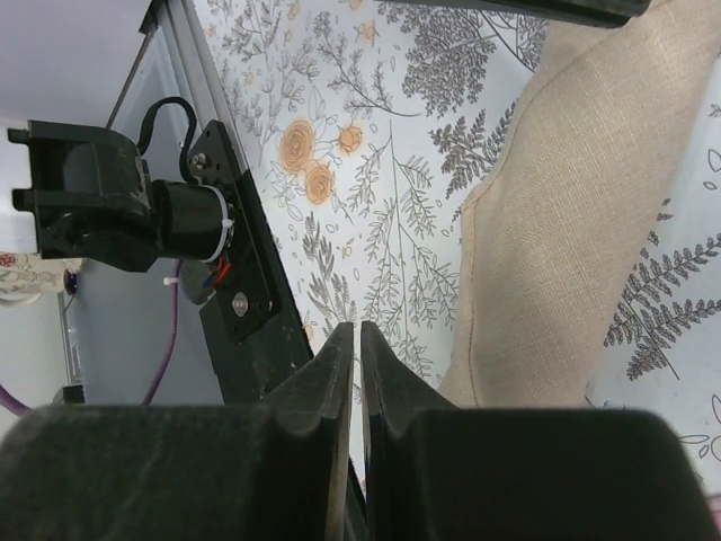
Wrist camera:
<question>Estimate the true distance between point (261, 45) and point (702, 272).</question>
<answer>13.6 inches</answer>
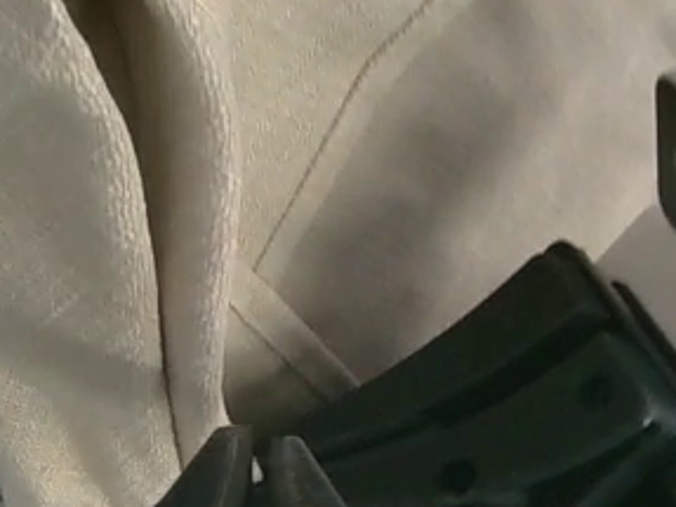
<question>Estimate the true distance between point (592, 123) and point (385, 463).</question>
<answer>5.5 inches</answer>
